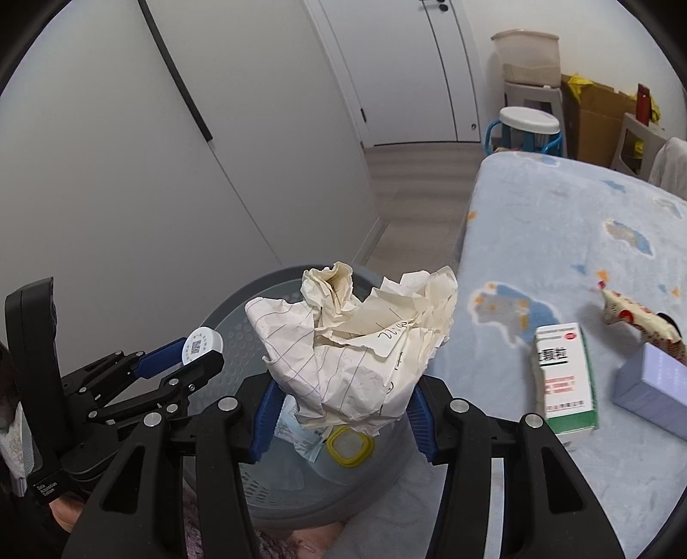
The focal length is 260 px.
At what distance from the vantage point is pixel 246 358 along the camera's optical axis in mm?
333

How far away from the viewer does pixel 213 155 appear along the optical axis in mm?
408

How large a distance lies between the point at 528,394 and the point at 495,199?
250 mm

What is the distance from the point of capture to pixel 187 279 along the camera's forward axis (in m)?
0.420

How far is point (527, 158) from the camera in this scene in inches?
13.30

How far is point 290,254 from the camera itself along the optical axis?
2.127ft

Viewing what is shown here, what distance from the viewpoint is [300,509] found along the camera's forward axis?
124 mm

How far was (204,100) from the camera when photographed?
352 millimetres

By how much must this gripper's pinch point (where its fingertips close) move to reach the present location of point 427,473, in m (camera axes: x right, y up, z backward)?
(0.054, -0.085, -0.007)

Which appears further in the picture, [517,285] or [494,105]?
[494,105]

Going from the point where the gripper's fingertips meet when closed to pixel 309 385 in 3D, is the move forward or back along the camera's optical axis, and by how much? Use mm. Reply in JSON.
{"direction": "back", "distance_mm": 40}

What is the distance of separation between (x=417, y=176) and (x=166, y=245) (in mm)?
1272

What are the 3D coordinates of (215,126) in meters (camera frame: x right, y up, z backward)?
(-0.246, 0.309, -0.392)

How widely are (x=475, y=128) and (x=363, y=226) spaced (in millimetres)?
1160

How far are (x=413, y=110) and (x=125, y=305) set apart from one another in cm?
180.2

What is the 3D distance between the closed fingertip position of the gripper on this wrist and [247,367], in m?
0.256

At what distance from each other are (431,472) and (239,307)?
0.271 m

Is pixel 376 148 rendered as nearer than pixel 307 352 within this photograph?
No

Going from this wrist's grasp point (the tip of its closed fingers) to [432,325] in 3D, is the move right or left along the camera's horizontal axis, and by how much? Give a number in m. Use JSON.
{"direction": "right", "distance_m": 0.035}

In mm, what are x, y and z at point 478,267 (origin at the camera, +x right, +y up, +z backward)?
(130, 20, -232)

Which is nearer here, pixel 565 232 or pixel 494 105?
pixel 565 232

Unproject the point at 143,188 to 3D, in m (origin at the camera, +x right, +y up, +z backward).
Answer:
(-0.324, 0.162, -0.312)

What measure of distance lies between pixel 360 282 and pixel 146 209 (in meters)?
0.366

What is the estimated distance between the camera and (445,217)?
1.009 metres

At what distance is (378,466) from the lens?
13.2cm

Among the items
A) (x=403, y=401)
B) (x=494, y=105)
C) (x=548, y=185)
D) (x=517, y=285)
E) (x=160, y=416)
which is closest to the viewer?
(x=160, y=416)

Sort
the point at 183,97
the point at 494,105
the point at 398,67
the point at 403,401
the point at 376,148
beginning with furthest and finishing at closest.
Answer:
the point at 376,148, the point at 398,67, the point at 494,105, the point at 183,97, the point at 403,401
